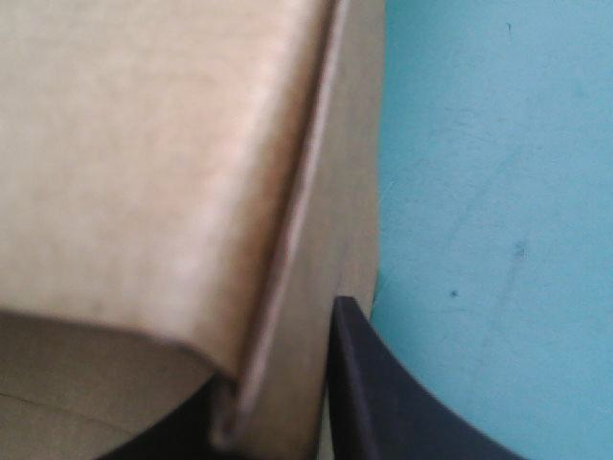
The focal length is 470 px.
From the viewpoint of this shot, is the point at (388,441) under 120mm away? (yes/no) Yes
What's the depth of the point at (537,188) in this frame? Approx. 224mm
Estimate the distance between the camera and the point at (445,148). Approx. 244mm
I need to know: is the point at (478,265) over 490mm from the camera? (yes/no) No
Distance from camera: which is greater, the point at (608,152) or the point at (525,34)? The point at (525,34)
Estimate how far from the lens the point at (459,157) is. Approx. 240mm
